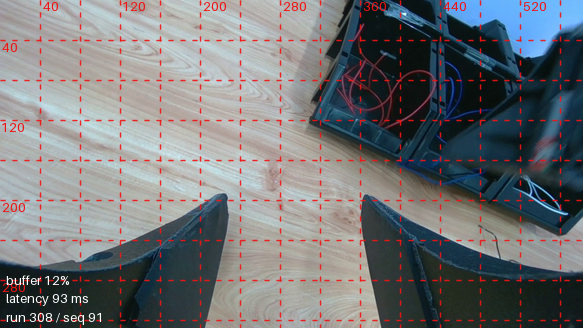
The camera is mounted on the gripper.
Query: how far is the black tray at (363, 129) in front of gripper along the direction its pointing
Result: 155 millimetres
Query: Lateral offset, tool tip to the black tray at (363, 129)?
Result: right 73 millimetres
